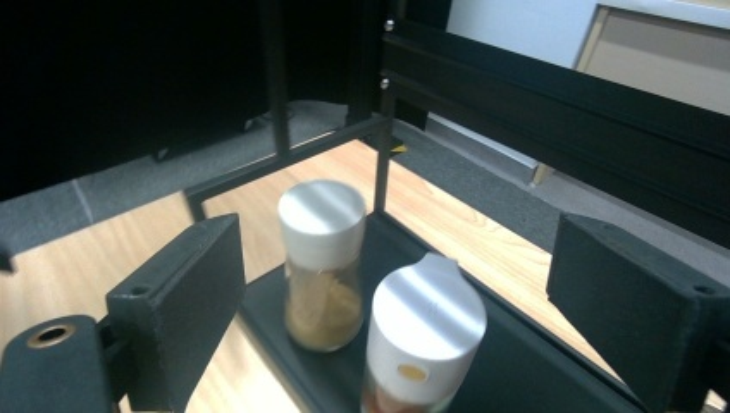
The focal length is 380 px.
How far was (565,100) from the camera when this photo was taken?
23.2 centimetres

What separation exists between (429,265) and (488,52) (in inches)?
6.18

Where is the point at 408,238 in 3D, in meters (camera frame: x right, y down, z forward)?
(0.051, 0.037, 0.437)

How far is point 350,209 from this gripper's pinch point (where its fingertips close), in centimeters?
14.0

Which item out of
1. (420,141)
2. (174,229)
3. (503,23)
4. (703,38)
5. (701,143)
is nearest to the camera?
(701,143)

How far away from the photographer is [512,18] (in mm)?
1421

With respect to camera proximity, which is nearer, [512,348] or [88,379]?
[88,379]

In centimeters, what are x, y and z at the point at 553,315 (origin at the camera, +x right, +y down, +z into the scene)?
(18.7, 10.8, 37.0)

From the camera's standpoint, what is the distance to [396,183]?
54.7 centimetres

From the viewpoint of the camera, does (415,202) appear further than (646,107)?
Yes

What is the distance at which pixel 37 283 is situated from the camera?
369 mm

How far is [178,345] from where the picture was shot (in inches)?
2.61

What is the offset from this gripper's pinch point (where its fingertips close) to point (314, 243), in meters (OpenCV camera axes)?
(-0.041, 0.017, 0.129)

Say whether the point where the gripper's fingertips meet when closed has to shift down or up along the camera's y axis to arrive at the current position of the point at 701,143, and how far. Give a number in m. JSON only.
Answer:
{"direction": "up", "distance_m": 0.040}

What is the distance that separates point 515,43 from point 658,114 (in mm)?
1435

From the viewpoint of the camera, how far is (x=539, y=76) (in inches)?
9.49

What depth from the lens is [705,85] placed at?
108.5 cm

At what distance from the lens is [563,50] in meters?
1.334

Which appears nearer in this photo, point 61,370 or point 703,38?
point 61,370

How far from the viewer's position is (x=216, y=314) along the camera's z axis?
0.082m

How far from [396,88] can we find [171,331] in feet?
0.963

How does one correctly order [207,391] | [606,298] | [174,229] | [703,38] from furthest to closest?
1. [703,38]
2. [174,229]
3. [207,391]
4. [606,298]

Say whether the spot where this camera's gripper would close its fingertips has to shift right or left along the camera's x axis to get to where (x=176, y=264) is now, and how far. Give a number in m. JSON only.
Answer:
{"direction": "left", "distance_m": 0.044}

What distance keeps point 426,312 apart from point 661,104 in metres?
0.174

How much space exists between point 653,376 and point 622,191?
0.644 ft

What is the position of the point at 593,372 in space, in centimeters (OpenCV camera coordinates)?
(19.2, 14.0, 31.3)

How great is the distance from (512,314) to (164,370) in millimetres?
356
